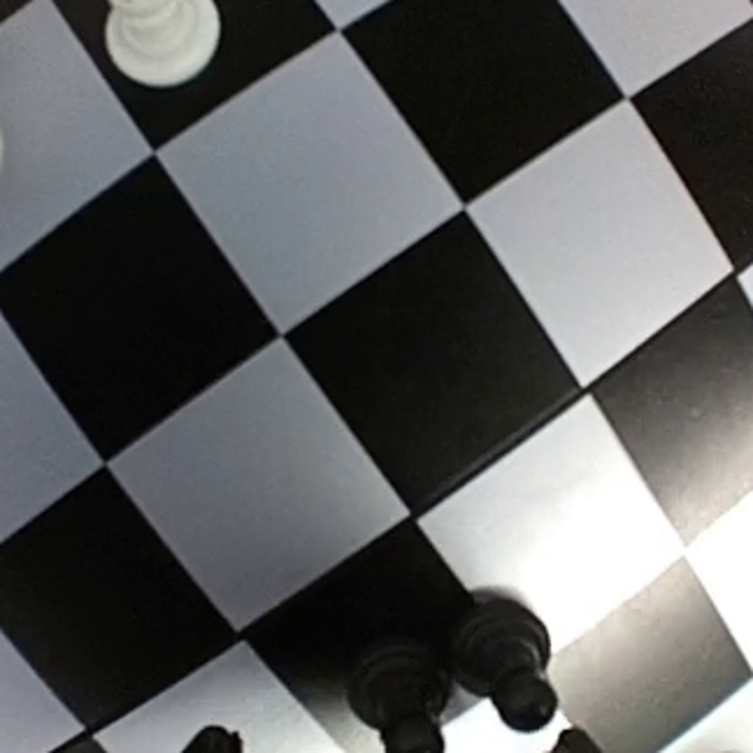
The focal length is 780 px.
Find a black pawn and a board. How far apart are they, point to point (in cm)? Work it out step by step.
Black pawn: pixel (498, 647), depth ≈ 10.8 cm
Board: pixel (577, 259), depth ≈ 11.2 cm
Gap in the image plane ≈ 5.8 cm
Depth gap = 11.2 − 10.8 = 0.4 cm
Distance = √(gap in the image plane² + depth gap²) = √(5.8² + 0.4²) = 5.8 cm
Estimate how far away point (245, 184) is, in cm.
10.6
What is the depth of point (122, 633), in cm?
10.9
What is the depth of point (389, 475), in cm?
11.2
